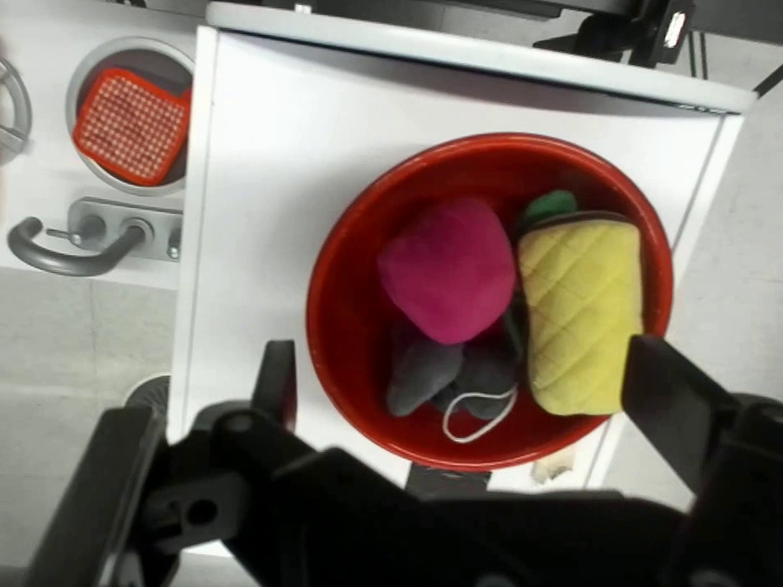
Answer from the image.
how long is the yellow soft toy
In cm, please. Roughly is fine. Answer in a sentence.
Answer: It comes to about 8 cm.
